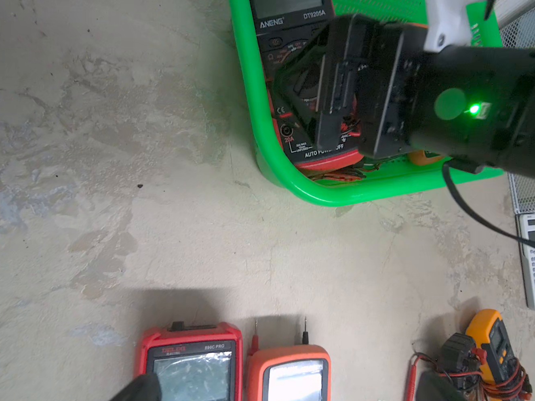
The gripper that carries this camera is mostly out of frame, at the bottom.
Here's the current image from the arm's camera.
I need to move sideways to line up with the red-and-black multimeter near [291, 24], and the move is 0.002 metres to the right.
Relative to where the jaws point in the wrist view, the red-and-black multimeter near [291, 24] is 0.132 metres up.
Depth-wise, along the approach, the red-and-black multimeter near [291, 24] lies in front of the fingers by 0.216 metres.
